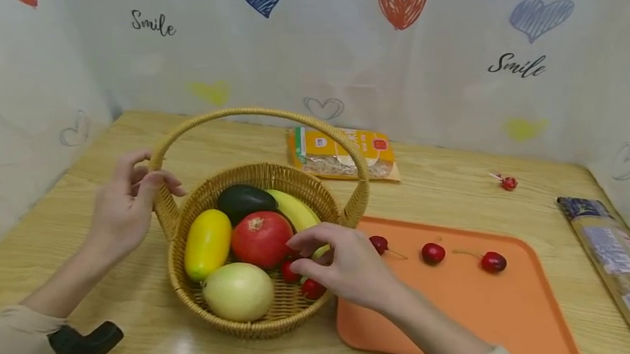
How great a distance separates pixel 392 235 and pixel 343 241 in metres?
0.209

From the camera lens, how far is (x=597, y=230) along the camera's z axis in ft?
1.996

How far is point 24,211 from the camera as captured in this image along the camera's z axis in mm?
541

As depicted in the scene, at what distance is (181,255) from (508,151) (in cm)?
66.9

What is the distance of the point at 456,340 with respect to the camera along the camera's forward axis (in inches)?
12.73

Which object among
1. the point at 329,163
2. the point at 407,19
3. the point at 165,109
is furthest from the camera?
the point at 165,109

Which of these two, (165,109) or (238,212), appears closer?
(238,212)

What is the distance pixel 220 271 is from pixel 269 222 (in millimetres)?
94

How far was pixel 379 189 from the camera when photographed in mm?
665

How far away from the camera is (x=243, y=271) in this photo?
0.424m

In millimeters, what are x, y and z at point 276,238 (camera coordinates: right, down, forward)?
(-50, 88, 469)

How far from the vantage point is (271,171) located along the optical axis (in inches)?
22.56

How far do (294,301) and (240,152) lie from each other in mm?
325

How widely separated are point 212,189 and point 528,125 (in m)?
0.592

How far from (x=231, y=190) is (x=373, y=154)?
0.928ft

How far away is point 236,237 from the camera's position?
1.558 ft

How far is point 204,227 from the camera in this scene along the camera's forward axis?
48.2cm

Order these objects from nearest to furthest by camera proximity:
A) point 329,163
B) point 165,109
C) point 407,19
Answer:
point 407,19, point 329,163, point 165,109

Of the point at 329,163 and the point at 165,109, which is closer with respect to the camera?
the point at 329,163

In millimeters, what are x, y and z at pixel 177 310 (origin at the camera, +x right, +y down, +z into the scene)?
(-177, 189, 468)

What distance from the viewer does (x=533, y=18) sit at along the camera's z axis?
0.512m

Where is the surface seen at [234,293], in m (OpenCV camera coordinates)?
(-0.091, 0.143, 0.407)
